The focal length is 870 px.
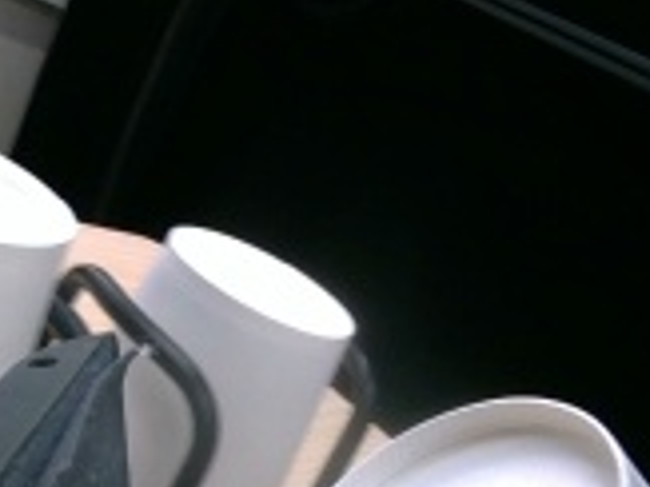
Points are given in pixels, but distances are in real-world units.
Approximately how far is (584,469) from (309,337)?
109 mm

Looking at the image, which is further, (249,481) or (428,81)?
(428,81)

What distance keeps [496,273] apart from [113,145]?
75.7cm

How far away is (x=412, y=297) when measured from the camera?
4.311 ft

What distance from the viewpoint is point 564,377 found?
117.3 centimetres

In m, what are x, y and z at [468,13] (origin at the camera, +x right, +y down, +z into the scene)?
(0.216, -0.342, 1.349)

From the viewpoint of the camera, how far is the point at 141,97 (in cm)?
157.9

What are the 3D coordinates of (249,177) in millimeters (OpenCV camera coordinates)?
(-132, -110, 1521)

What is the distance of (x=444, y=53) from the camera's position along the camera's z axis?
1359mm

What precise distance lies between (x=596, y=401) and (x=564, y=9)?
552 mm

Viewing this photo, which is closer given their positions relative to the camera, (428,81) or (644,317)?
(644,317)

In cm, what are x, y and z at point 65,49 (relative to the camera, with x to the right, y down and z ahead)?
(-43.1, -31.8, 147.6)

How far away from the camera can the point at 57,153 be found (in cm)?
154.9

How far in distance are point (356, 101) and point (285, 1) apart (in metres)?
0.25

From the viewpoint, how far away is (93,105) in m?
1.55

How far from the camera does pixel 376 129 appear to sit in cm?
140.5

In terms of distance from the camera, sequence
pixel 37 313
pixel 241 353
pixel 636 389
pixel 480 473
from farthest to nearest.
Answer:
pixel 636 389, pixel 241 353, pixel 37 313, pixel 480 473

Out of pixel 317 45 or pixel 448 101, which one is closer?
pixel 448 101

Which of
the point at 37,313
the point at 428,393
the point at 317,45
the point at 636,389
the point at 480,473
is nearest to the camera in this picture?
the point at 480,473

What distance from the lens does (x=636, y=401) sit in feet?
3.67

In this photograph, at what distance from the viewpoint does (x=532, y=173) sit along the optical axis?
1.25 m

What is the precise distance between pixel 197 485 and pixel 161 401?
0.082 feet

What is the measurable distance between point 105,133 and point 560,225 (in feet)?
2.72
